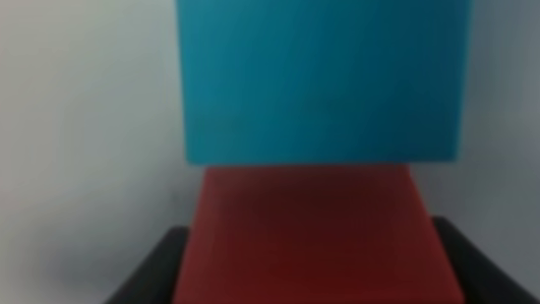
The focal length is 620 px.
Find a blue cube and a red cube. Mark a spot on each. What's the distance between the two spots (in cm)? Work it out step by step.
Blue cube: pixel (322, 19), depth: about 8.6 cm
Red cube: pixel (315, 243), depth: about 10.0 cm
Offset in the image plane: about 3.4 cm
Depth offset = 10.0 - 8.6 = 1.4 cm
Total distance = sqrt(offset in the image plane^2 + depth offset^2) = sqrt(3.4^2 + 1.4^2) = 3.7 cm
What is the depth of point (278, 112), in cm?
9.0
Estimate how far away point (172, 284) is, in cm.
9.7
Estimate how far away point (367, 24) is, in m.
0.086
